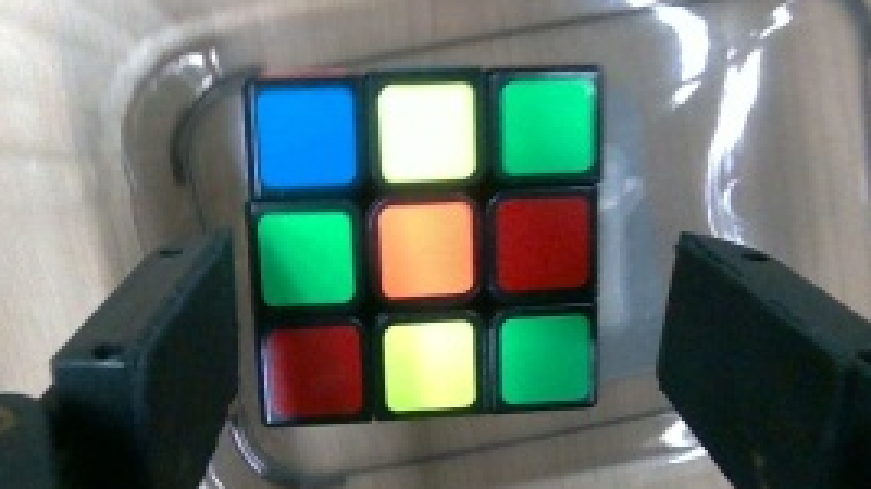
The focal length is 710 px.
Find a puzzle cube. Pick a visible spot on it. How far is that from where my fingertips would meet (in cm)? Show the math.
Where the fingertips would meet: at (436, 288), depth ≈ 11.2 cm
Puzzle cube: at (425, 246), depth ≈ 9.1 cm
Ahead = object depth - fingertip depth = 9.1 - 11.2 = -2.1 cm
Right of the fingertips ≈ -0.3 cm
Down from the fingertips ≈ -0.7 cm
Distance = sqrt(ahead^2 + right^2 + down^2) = sqrt((-2.1)^2 + (-0.3)^2 + (-0.7)^2) = 2.2 cm
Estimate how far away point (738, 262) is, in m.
0.09
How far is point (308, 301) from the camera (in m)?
0.09
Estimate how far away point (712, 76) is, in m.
0.17
